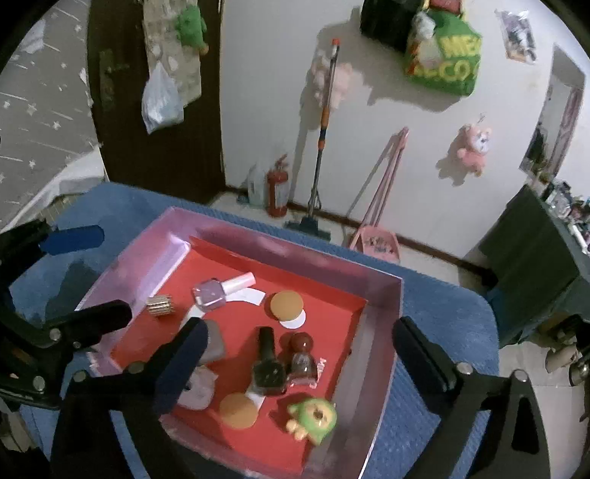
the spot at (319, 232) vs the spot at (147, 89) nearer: The spot at (147, 89)
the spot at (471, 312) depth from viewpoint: 0.281 meters
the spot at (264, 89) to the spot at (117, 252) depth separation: 0.769 meters
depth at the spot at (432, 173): 1.049 meters
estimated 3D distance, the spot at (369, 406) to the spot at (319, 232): 1.200 meters
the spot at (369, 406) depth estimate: 0.164 meters
